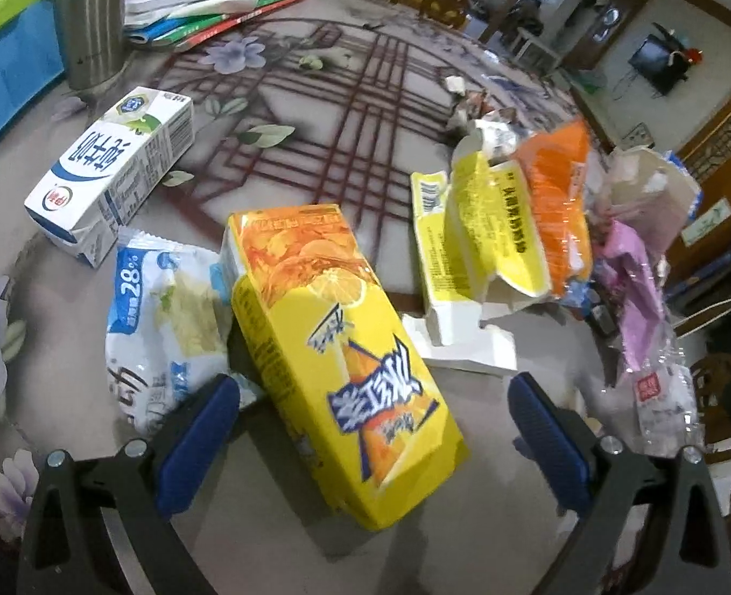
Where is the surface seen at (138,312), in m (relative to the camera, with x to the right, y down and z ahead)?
(-0.090, 0.007, 0.109)

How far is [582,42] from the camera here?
8.270 ft

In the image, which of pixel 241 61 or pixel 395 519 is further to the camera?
pixel 241 61

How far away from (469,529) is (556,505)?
0.240 ft

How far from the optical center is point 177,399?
0.326 ft

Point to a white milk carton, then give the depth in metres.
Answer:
[114, 166], 0.121 metres

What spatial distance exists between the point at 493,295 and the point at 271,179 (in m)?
0.150

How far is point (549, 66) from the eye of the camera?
3.002m

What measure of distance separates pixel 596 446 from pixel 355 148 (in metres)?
0.235

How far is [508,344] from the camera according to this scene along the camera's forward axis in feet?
0.604

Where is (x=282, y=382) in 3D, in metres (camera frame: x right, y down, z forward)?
(-0.029, 0.029, 0.110)

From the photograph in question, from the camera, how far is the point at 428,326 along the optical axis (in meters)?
0.179

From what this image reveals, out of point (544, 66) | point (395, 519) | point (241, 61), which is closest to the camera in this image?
point (395, 519)

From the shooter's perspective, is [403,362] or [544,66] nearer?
[403,362]

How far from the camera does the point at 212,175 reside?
18.2 centimetres

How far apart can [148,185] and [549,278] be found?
0.229 metres

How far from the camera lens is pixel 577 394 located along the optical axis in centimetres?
20.3

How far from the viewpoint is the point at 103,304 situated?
0.429 ft

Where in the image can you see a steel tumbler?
[90, 15]
